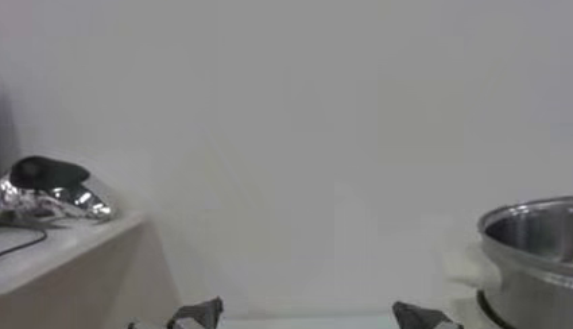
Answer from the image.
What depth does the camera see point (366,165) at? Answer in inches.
28.3 in
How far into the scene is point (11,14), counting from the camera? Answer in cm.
79.5 cm
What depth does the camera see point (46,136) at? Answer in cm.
79.7 cm
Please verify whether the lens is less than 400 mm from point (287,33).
no
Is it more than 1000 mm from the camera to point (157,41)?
no
